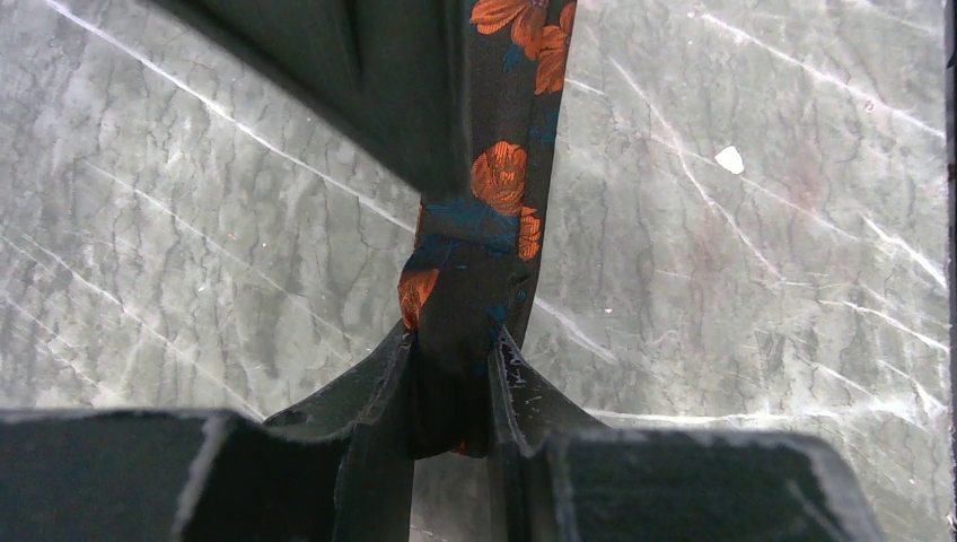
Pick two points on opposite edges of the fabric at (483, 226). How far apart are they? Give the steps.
Actual span ~ 4.1 cm
Edges: (420, 213), (541, 238)
Apparent span = sqrt((541 - 420)**2 + (238 - 213)**2) = 124 px
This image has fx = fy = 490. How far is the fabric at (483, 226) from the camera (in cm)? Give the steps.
Distance from the camera = focal length * actual span / apparent span = 490 * 4.1 / 124 = 16.2 cm
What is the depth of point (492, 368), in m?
0.105
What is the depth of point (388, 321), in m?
0.159
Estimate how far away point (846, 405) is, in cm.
15.0
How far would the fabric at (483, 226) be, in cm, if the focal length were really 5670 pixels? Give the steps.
Distance from the camera = focal length * actual span / apparent span = 5670 * 4.1 / 124 = 187.5 cm
